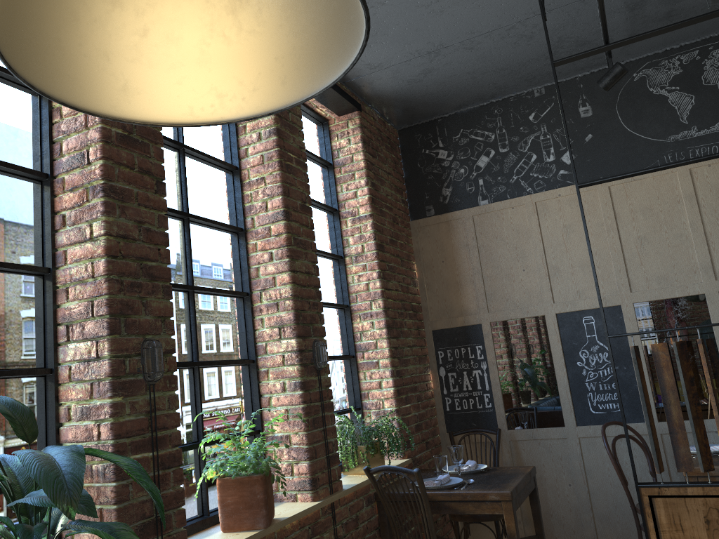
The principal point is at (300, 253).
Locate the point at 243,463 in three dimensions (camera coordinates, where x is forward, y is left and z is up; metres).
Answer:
(2.48, 0.23, -0.84)

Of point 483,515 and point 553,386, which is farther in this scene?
point 553,386

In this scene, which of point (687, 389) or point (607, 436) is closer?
point (687, 389)

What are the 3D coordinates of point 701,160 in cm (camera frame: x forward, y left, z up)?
(252, -163, 38)

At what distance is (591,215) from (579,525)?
82.1 inches

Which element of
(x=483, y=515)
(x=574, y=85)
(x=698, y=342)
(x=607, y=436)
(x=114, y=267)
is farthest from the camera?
(x=574, y=85)

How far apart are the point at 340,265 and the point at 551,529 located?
2.28 metres

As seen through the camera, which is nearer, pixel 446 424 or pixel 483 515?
pixel 483 515

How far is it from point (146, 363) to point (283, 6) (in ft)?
4.38

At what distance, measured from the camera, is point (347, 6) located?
959 mm

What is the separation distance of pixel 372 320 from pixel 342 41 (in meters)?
3.28

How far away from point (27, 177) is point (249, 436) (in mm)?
1608

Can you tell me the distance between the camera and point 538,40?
12.9ft

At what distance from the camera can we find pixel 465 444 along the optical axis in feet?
14.3

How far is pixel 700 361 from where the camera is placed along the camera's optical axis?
389 cm

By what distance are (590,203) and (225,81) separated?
12.6 feet

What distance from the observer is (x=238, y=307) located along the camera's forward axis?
3.14 metres

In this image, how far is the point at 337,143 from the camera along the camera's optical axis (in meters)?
4.45

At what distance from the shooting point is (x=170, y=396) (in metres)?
2.16

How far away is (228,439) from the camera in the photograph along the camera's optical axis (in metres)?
2.82

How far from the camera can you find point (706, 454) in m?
2.39

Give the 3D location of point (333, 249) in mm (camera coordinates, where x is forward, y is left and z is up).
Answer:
(4275, -224, 28)

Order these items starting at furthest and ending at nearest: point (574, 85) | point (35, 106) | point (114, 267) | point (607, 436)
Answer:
point (574, 85) → point (607, 436) → point (35, 106) → point (114, 267)
